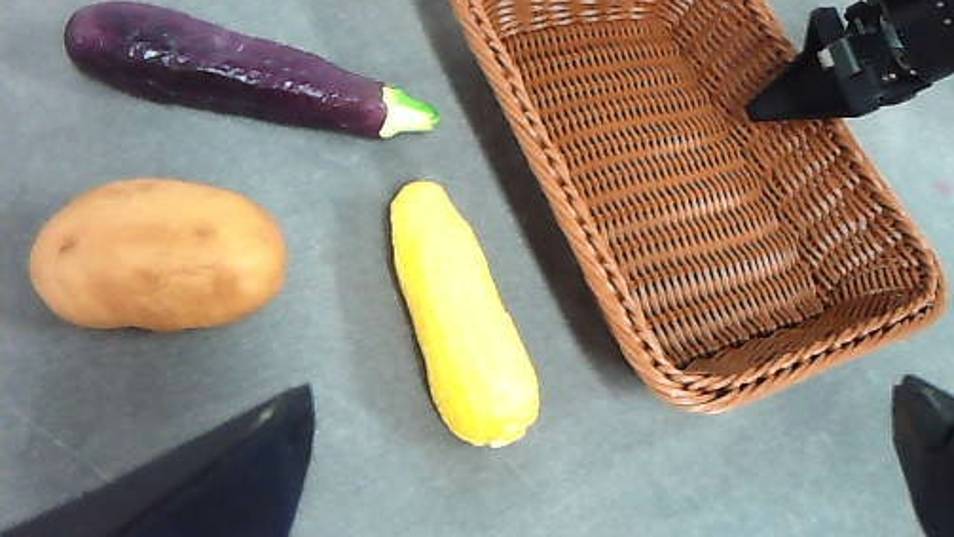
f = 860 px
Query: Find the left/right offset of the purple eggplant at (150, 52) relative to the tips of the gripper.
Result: 0.211 metres left
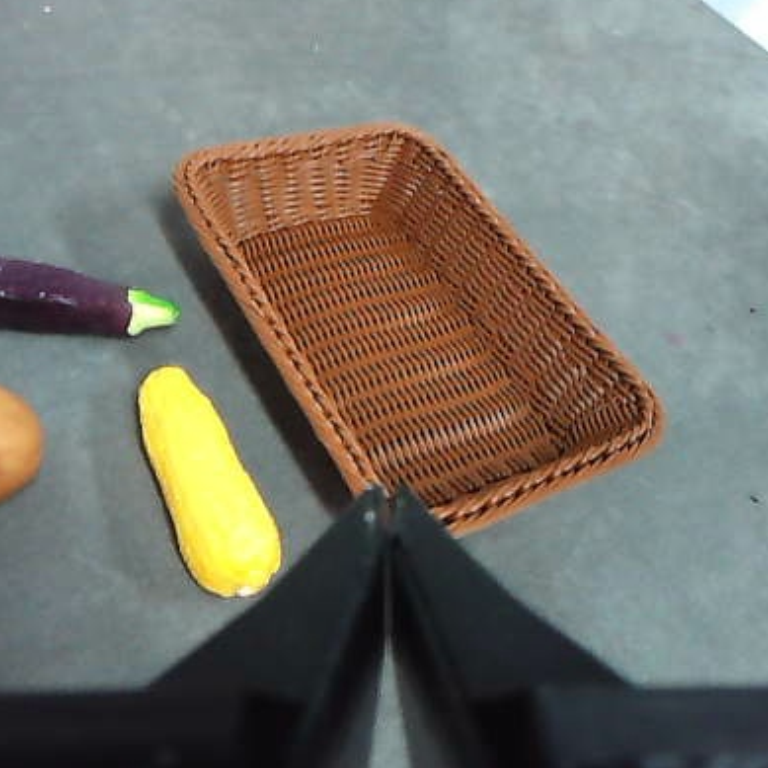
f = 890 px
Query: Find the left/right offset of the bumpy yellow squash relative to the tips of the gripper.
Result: 0.075 metres left
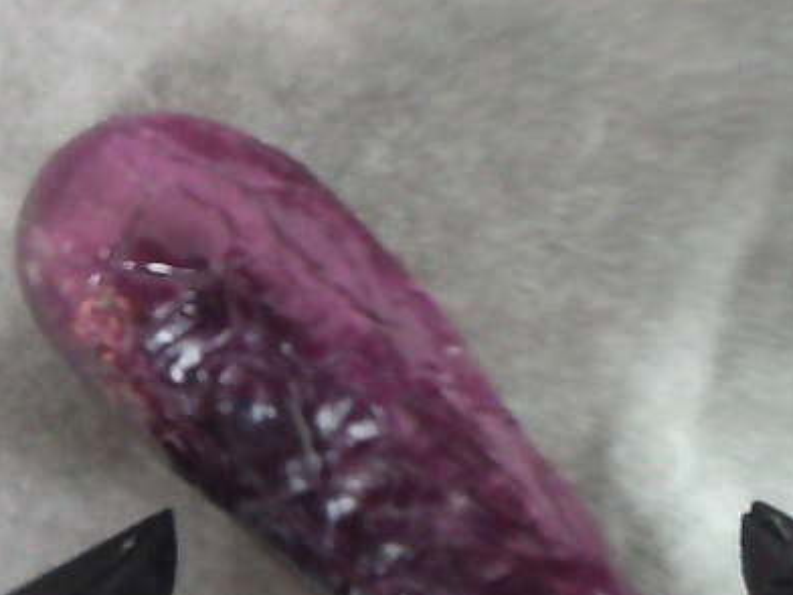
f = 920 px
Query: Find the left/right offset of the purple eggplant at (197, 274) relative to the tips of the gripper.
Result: 0.035 metres left
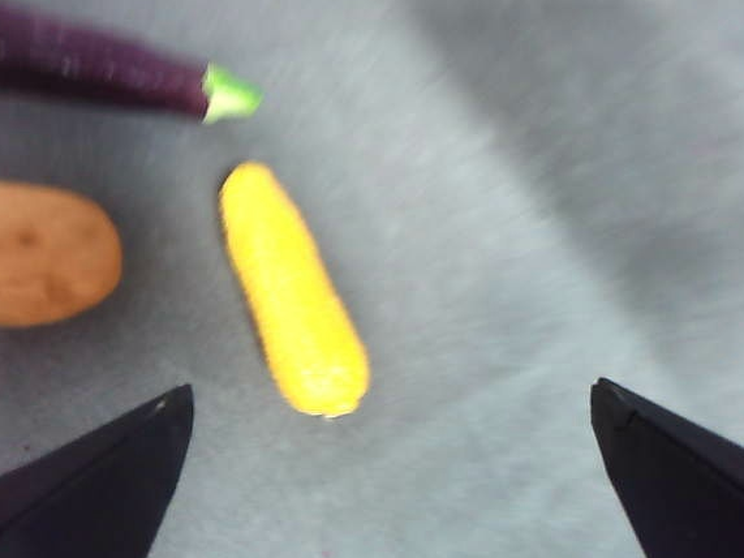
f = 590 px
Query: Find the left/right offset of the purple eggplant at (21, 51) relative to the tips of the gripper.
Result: 0.178 metres left
